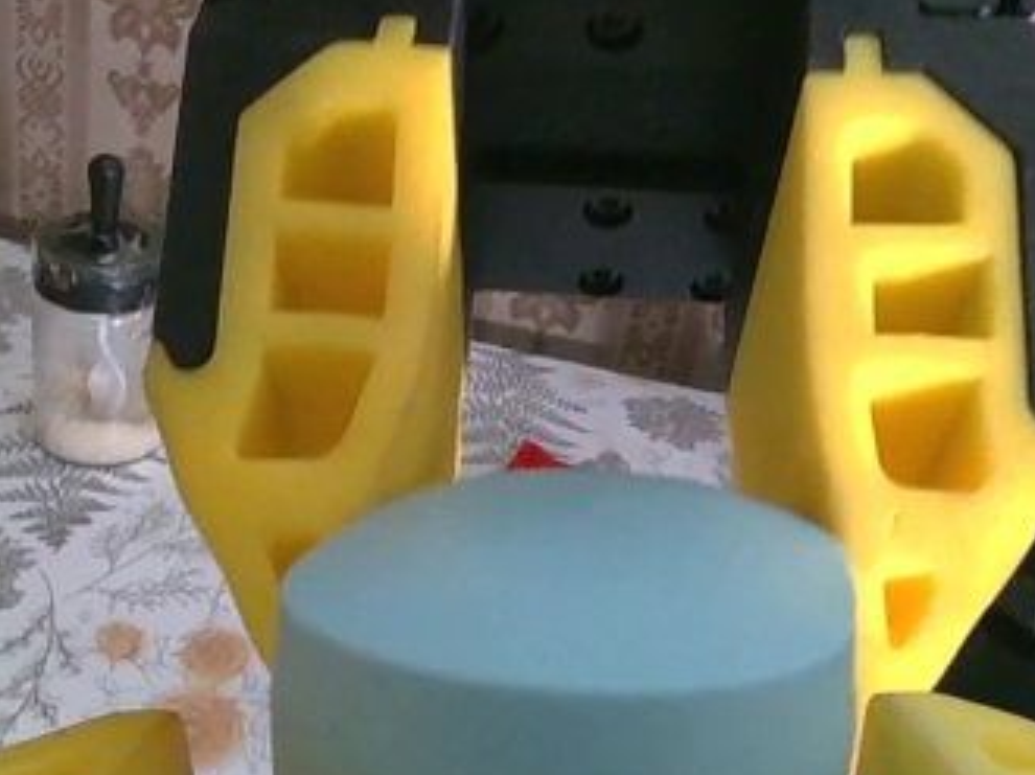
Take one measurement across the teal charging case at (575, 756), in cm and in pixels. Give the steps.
True size ≈ 3.7 cm
Edges: (274, 756), (851, 756)
Apparent size = 851 - 274 = 577 px
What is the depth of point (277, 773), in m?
0.08
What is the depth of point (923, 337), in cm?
11.5
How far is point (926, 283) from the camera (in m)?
0.11
